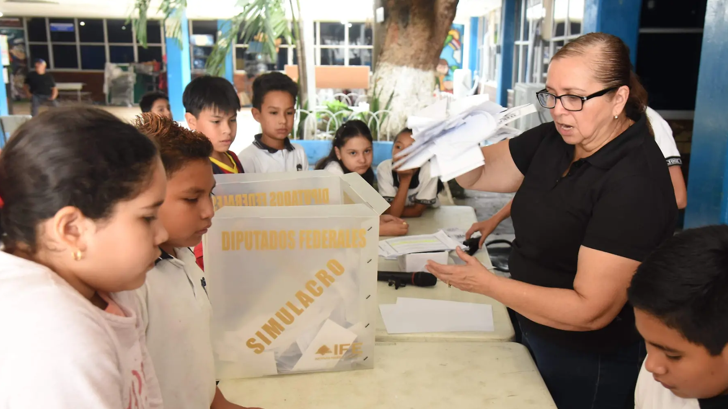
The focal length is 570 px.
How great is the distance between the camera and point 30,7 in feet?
48.1

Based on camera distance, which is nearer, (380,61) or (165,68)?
(380,61)

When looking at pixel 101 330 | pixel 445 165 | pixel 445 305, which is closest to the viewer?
pixel 101 330

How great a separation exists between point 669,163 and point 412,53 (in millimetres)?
4584

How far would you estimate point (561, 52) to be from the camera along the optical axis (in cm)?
125

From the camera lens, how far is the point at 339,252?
3.89 feet

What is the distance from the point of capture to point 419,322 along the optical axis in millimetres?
1477

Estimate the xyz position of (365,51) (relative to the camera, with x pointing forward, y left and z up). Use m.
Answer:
(16.54, -0.05, 4.42)

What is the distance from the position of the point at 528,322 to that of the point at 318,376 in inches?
20.4

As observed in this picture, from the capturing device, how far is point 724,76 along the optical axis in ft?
8.88

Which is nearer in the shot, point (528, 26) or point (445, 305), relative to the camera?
point (445, 305)

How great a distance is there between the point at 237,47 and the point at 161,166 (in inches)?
645

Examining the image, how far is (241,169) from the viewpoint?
7.79 feet

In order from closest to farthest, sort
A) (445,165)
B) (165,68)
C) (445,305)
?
(445,165)
(445,305)
(165,68)

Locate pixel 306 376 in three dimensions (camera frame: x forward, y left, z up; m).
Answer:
(1.23, 0.12, -0.37)

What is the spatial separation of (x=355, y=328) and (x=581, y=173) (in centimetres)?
59

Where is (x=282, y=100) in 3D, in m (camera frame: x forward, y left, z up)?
(2.68, 0.38, 0.49)

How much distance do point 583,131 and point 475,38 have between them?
1762 centimetres

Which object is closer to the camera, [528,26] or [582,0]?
[582,0]

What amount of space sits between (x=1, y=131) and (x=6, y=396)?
744cm

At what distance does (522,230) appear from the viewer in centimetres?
135

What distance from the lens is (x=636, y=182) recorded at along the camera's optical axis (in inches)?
44.2

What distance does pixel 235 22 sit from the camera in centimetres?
539
